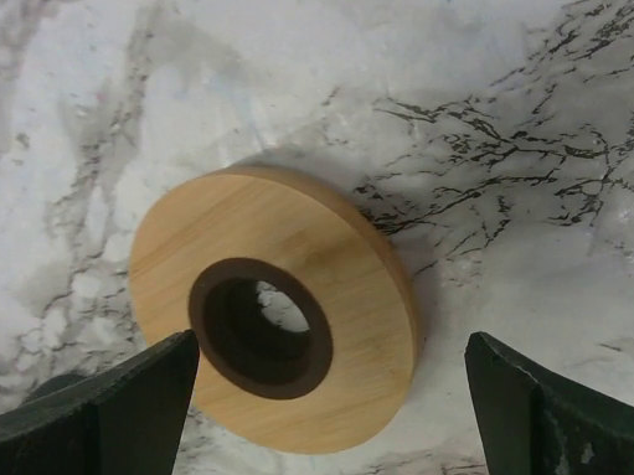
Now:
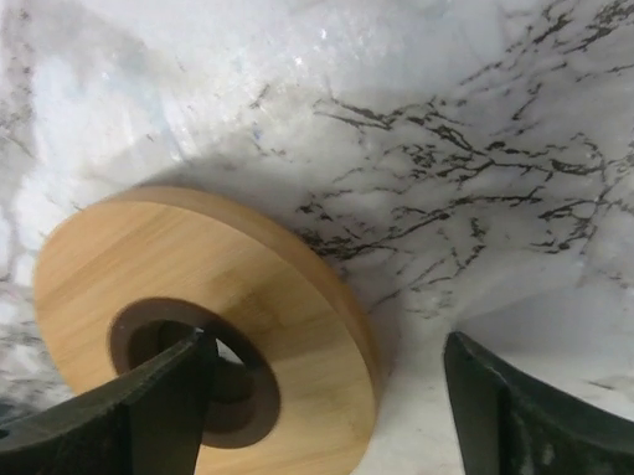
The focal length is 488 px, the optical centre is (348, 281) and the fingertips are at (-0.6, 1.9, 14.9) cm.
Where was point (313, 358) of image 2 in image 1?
[363, 310]
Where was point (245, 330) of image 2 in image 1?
[308, 285]
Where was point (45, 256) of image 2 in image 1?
[144, 225]
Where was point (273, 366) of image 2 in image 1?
[329, 318]
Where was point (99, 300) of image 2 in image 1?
[186, 262]
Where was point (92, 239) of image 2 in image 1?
[188, 208]
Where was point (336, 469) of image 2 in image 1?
[375, 418]
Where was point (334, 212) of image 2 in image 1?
[385, 192]
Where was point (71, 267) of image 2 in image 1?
[166, 233]
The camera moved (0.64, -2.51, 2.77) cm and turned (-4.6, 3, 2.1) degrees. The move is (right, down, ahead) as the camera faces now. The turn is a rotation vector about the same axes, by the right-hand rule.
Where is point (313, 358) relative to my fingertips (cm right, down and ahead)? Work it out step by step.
In image 1: (363, 310)
Lens distortion: small
Corrected for the turn = (363, 310) rotated by (4.6, -3, -2.1) degrees = (338, 271)
Parallax in y = 271 − 358 = -87 px
Pixels from centre = 271 − 281 = -10 px
Depth = (focal length × move down − pixels from centre × move ahead) / parallax = (488 × (-2.51) − (-10) × 2.77) / (-87) = (-1224.88 − (-27.7)) / (-87) = -1197.18 / (-87) = 13.8 cm
Right of the camera = (x − centre x) × depth / focal length = (313 − 348) × 13.8 / 488 = -1.0 cm
Down from the camera = (y − centre y) × depth / focal length = (358 − 281) × 13.8 / 488 = 2.2 cm
From the fingertips = (right, down, depth) − fingertips = (-1.0, 2.2, 13.8) − (-0.6, 1.9, 14.9) = (-0.4, 0.3, -1.1) cm
If I closed now, would that point be between the fingertips? yes
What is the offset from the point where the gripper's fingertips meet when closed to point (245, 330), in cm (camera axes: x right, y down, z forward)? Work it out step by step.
In image 1: (308, 285)
Lens distortion: small
Corrected for the turn = (308, 285) rotated by (4.6, -3, -2.1) degrees = (281, 248)
Parallax in y = 248 − 330 = -82 px
Pixels from centre = 248 − 281 = -33 px
Depth = (focal length × move down − pixels from centre × move ahead) / parallax = (488 × (-2.51) − (-33) × 2.77) / (-82) = (-1224.88 − (-91.41)) / (-82) = -1133.47 / (-82) = 13.8 cm
Right of the camera = (x − centre x) × depth / focal length = (245 − 348) × 13.8 / 488 = -2.9 cm
Down from the camera = (y − centre y) × depth / focal length = (330 − 281) × 13.8 / 488 = 1.4 cm
From the fingertips = (right, down, depth) − fingertips = (-2.9, 1.4, 13.8) − (-0.6, 1.9, 14.9) = (-2.3, -0.5, -1.1) cm
If I closed now, would that point be between the fingertips? maybe
